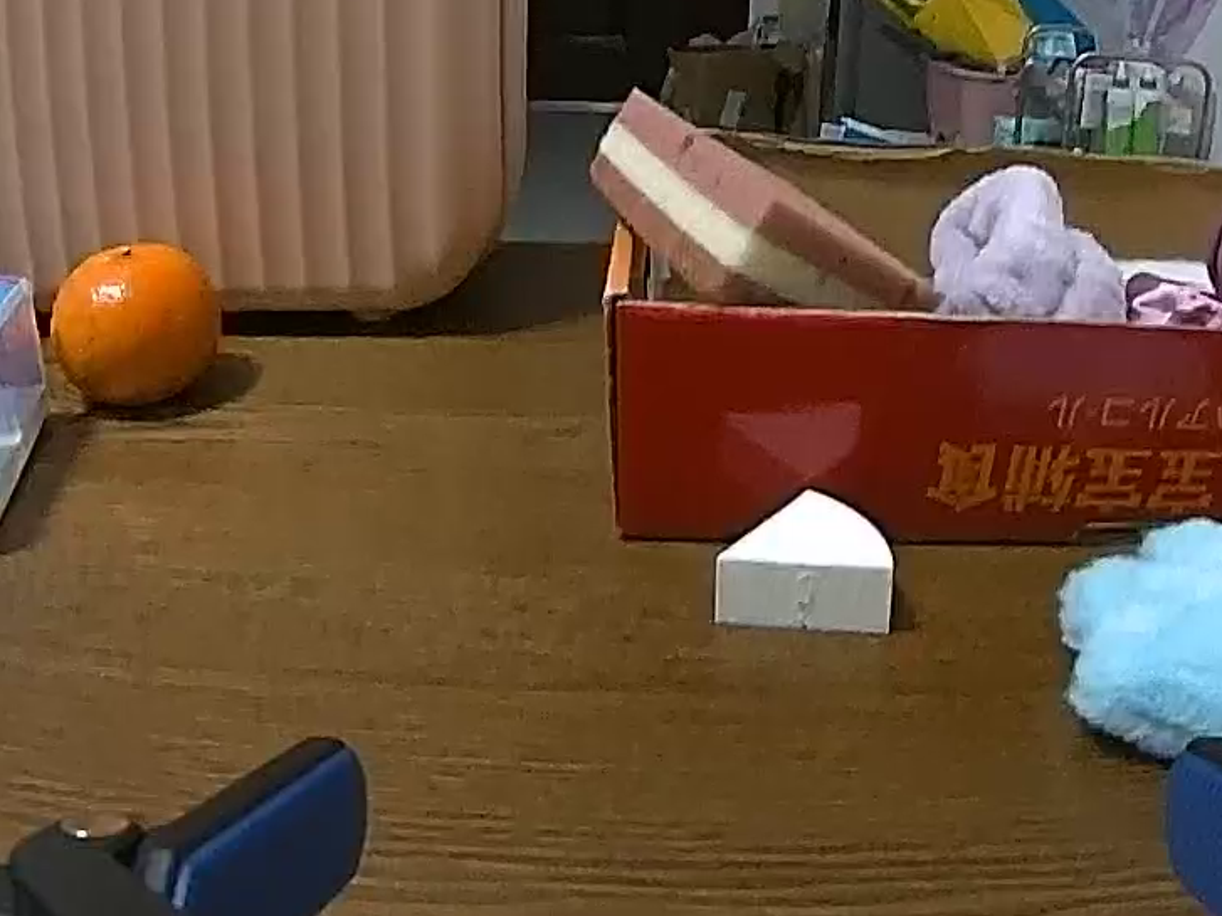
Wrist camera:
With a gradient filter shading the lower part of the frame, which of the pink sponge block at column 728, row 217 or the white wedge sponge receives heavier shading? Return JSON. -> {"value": "the white wedge sponge"}
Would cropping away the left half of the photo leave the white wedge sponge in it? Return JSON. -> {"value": "yes"}
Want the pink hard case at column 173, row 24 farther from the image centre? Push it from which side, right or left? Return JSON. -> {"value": "right"}
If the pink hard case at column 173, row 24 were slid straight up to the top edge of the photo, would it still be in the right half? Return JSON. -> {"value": "no"}
